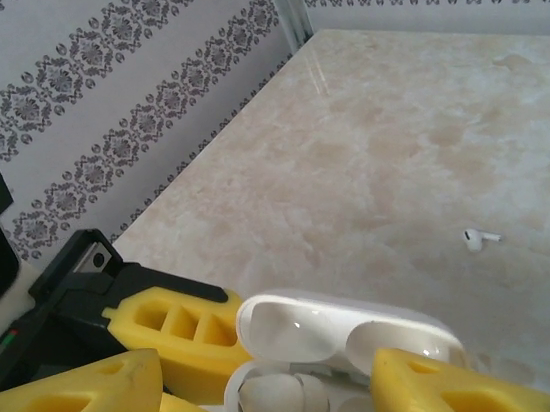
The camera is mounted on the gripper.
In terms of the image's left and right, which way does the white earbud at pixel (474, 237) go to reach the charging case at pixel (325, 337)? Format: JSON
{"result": "left"}
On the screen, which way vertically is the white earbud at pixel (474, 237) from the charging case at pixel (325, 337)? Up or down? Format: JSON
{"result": "up"}
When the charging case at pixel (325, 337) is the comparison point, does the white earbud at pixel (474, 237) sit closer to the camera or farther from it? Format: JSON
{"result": "farther"}
